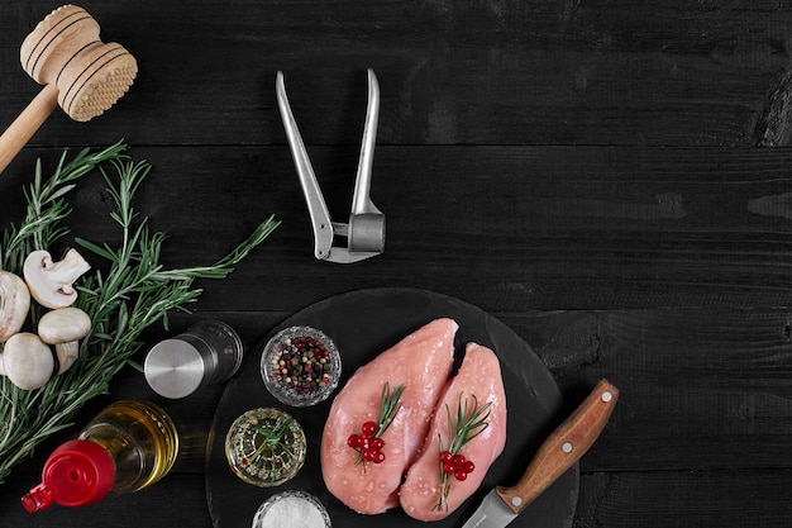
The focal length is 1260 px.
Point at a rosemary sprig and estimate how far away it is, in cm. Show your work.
Position in the image: (461, 436)
Edge pixels: (434, 509), (475, 395)
Apparent size = sqrt((475 - 434)^2 + (509 - 395)^2) = 121 px
Real size: about 9.6 cm
Depth = focal length * real size / apparent size = 1260 * 9.6 / 121 = 100.0 cm
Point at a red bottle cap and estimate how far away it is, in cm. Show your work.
Position in the image: (72, 476)
Edge pixels: (23, 505), (109, 456)
Apparent size = sqrt((109 - 23)^2 + (505 - 456)^2) = 99 px
Real size: about 7.2 cm
Depth = focal length * real size / apparent size = 1260 * 7.2 / 99 = 91.6 cm
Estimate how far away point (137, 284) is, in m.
1.028
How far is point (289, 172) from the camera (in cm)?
105.2
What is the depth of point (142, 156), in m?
1.055
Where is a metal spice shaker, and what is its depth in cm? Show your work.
Position in the image: (194, 358)
Edge pixels: (147, 380), (239, 339)
Apparent size = sqrt((239 - 147)^2 + (380 - 339)^2) = 101 px
Real size: about 7.8 cm
Depth = focal length * real size / apparent size = 1260 * 7.8 / 101 = 97.3 cm
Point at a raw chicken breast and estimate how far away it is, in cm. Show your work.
Position in the image: (405, 428)
Edge pixels: (342, 502), (440, 319)
Apparent size = sqrt((440 - 342)^2 + (502 - 319)^2) = 208 px
Real size: about 16.7 cm
Depth = focal length * real size / apparent size = 1260 * 16.7 / 208 = 101.2 cm
